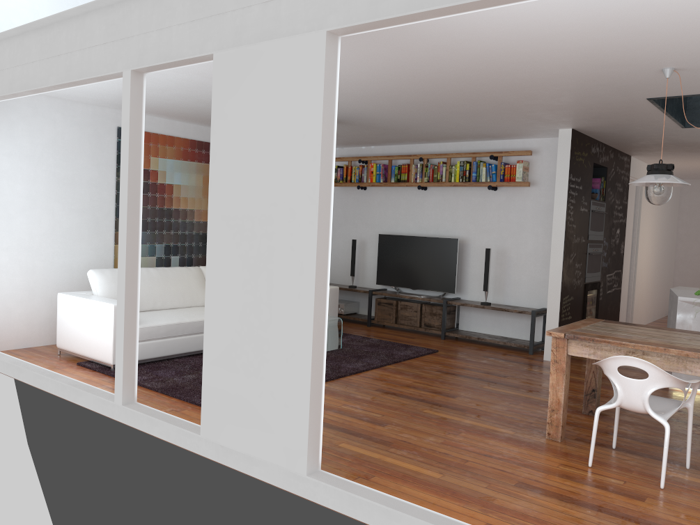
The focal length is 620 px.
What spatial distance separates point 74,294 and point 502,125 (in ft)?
15.2

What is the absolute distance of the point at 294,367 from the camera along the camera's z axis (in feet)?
9.81

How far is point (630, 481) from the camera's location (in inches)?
138

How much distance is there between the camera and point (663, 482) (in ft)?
11.2

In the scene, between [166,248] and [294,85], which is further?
[166,248]

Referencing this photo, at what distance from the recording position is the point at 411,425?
432 centimetres

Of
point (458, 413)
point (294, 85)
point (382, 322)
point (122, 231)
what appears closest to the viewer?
point (294, 85)

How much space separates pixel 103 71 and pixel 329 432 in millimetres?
2845

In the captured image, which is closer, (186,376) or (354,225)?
(186,376)

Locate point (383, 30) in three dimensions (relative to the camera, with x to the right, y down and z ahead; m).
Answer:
(0.19, -1.34, 3.57)

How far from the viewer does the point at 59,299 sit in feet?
19.2

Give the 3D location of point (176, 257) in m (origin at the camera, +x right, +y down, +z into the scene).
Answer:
(-2.10, -0.06, 7.47)

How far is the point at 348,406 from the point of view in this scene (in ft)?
15.3

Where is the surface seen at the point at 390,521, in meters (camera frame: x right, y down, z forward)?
(0.18, 1.17, 2.78)

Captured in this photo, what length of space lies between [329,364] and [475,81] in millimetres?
2930

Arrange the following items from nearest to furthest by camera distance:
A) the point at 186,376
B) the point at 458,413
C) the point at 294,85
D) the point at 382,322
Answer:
the point at 294,85 → the point at 458,413 → the point at 186,376 → the point at 382,322

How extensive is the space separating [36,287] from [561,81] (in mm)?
5220

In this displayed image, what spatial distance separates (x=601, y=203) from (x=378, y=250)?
114 inches

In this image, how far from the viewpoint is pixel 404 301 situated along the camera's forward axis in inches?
321

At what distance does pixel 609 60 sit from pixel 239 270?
8.90 feet

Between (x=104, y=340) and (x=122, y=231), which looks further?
(x=104, y=340)

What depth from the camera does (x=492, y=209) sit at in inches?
302

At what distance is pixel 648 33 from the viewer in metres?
3.40
